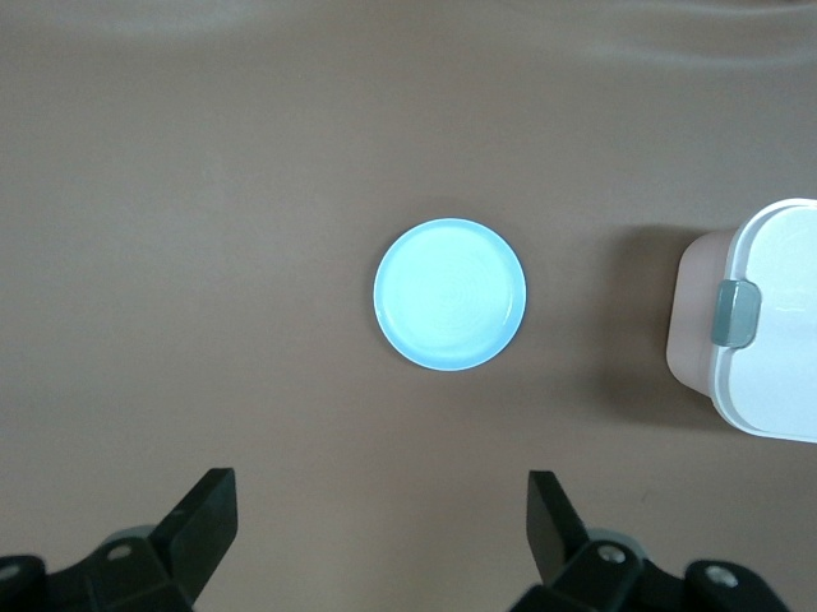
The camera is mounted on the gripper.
Question: Find the depth of the bare light-blue plate. Use cm.
Answer: 61.9 cm

Question: Looking at the picture, what's the actual width of the bare light-blue plate (cm)?
Answer: 18.9 cm

Question: What is the true 3D distance from the bare light-blue plate at (449,293) to the white box at (772,370) (cm)?
Answer: 34.7 cm

Question: What distance is the white box from the camera at (cm)?
Answer: 48.4 cm

